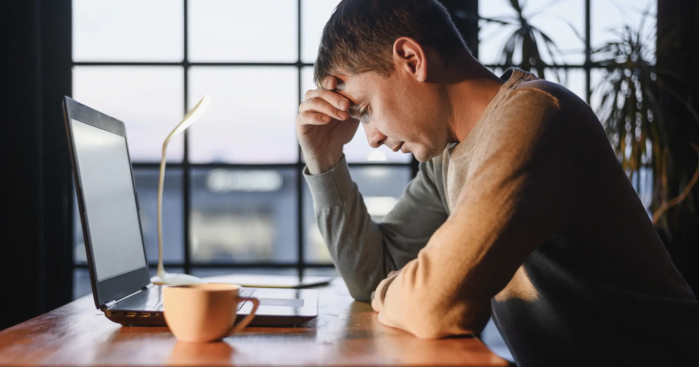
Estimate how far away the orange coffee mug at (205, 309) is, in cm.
70.3
